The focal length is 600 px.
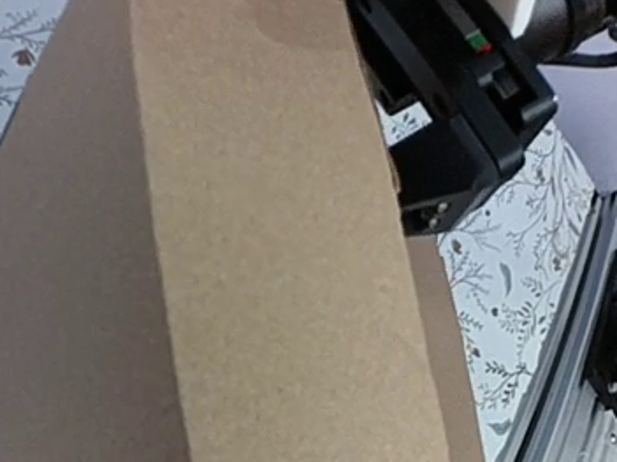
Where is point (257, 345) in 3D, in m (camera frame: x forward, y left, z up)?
(0.092, 0.008, -0.018)

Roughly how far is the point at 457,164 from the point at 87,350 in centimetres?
9.9

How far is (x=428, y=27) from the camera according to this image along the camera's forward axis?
156 mm

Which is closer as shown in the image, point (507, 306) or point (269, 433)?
point (269, 433)

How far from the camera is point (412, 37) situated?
0.509 feet

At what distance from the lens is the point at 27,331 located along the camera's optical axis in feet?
0.456

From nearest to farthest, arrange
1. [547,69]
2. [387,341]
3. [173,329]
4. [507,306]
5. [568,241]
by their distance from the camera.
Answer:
[173,329]
[387,341]
[507,306]
[568,241]
[547,69]

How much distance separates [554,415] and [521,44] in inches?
14.09

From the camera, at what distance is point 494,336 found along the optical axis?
420mm

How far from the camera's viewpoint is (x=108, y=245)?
0.334 ft

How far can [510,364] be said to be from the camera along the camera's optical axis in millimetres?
421

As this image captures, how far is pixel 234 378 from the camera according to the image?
0.286 ft

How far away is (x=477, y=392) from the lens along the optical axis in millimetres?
388

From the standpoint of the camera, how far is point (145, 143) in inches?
3.68

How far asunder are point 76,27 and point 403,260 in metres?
0.088

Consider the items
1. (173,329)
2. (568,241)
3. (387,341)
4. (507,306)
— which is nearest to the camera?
(173,329)

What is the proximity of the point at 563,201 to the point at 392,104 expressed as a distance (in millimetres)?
425

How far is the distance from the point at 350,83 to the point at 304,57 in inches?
0.48

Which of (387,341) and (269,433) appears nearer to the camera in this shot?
(269,433)

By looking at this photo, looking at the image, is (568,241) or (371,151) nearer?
(371,151)

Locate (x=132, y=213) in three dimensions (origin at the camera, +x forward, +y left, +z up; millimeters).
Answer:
(95, 29, 3)

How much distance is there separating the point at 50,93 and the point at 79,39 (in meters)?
0.021

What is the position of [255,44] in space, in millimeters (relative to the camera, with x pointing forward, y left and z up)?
(117, 10, 38)
